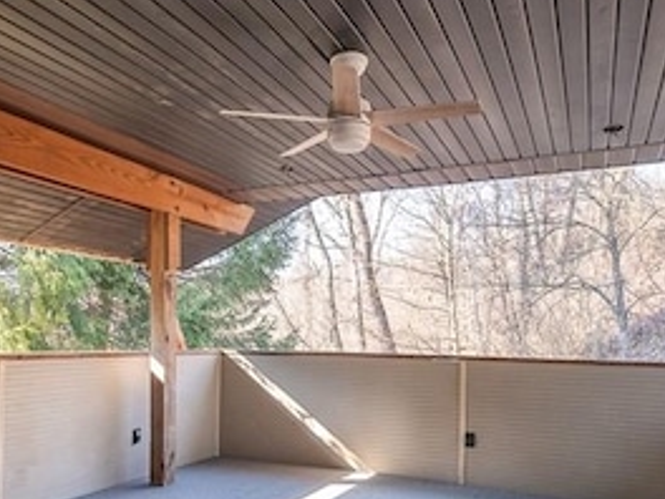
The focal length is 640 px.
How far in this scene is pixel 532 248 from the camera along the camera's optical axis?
9974 mm

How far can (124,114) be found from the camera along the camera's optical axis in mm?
3776

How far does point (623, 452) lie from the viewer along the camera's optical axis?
4661 mm

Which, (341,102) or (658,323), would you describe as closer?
(341,102)

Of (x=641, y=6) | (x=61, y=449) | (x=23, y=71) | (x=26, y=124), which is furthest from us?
(x=61, y=449)

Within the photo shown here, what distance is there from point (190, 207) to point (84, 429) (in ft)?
6.31

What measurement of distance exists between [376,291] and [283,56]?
796 cm

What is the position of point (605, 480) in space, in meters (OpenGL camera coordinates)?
(1.98, -1.70, -4.69)

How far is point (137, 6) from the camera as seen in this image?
2570 millimetres

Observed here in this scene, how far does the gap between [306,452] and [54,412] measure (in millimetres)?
2295

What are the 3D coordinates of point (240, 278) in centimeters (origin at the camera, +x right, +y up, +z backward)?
(-137, -45, -928)

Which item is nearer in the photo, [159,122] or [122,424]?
[159,122]

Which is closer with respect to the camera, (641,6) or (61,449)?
(641,6)

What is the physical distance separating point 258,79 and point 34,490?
10.6ft

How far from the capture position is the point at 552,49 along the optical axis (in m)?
2.97

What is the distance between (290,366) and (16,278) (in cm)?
414

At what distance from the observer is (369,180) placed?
517cm

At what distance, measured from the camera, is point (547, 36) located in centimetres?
285

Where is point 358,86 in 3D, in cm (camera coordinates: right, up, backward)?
(11, 76, -308)

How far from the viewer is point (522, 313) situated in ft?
32.7

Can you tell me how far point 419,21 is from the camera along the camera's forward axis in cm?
269

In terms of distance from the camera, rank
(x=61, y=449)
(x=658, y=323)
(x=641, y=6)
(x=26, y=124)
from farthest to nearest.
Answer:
(x=658, y=323) > (x=61, y=449) > (x=26, y=124) > (x=641, y=6)

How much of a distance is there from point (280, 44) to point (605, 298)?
26.7 feet
